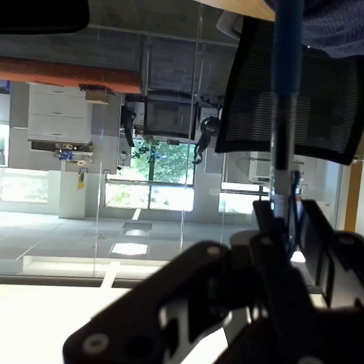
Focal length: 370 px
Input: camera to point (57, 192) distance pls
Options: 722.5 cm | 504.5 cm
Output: 504.5 cm
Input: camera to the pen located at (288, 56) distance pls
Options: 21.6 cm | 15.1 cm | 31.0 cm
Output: 15.1 cm
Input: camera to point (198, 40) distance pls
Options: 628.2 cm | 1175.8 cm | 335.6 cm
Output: 335.6 cm
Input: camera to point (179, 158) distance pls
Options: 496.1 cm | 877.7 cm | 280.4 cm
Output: 496.1 cm
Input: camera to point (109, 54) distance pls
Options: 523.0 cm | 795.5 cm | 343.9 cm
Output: 343.9 cm
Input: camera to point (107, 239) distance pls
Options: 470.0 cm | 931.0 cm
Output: 470.0 cm
